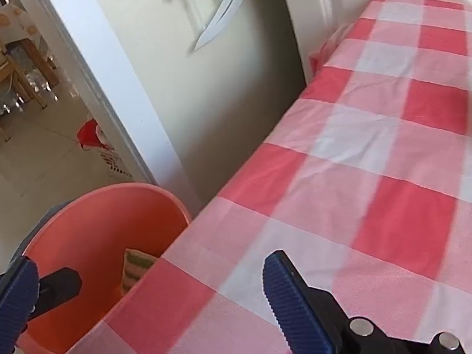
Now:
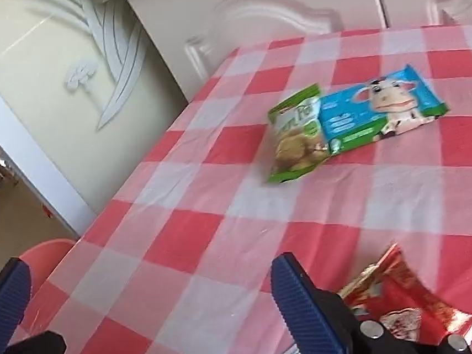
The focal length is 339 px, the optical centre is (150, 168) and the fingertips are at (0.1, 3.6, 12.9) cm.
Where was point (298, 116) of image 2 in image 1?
out of view
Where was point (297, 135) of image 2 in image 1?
out of view
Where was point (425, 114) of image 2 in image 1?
out of view
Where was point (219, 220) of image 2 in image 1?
[452, 205]
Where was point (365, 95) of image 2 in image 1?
out of view
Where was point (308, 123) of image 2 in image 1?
out of view
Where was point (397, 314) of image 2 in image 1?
out of view
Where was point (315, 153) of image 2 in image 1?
out of view
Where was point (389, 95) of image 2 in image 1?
out of view
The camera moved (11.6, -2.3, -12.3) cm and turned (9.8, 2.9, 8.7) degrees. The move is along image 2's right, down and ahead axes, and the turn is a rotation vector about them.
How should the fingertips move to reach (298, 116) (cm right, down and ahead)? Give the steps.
Same point in image 1: out of view, so can't triangulate
Estimated depth ≈ 24.3 cm
Right of the camera ≈ 11.5 cm
Down from the camera ≈ -4.0 cm
Offset = (right, down, depth) - fingertips = (11.5, -4.0, 24.3) - (0.1, 3.6, 12.9) = (11.4, -7.6, 11.4) cm
Is that point where the fingertips would close? no
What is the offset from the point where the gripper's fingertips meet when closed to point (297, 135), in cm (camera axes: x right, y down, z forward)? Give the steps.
Same point in image 1: out of view, so can't triangulate
Estimated depth ≈ 23.8 cm
Right of the camera ≈ 11.1 cm
Down from the camera ≈ -2.5 cm
Offset = (right, down, depth) - fingertips = (11.1, -2.5, 23.8) - (0.1, 3.6, 12.9) = (11.0, -6.1, 10.9) cm
Is that point where the fingertips would close? no
